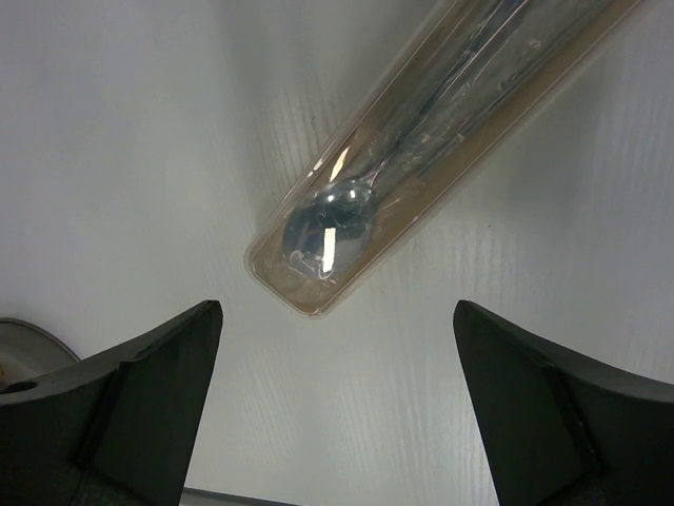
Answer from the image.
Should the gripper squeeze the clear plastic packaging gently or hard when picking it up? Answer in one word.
Gently
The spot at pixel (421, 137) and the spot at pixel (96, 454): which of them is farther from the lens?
spot at pixel (421, 137)
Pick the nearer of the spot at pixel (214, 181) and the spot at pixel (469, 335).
spot at pixel (469, 335)
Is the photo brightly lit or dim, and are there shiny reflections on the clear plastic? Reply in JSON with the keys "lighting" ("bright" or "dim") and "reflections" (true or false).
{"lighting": "dim", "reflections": true}
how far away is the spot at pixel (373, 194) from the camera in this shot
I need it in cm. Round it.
18
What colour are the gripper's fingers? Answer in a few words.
Black or very dark grey
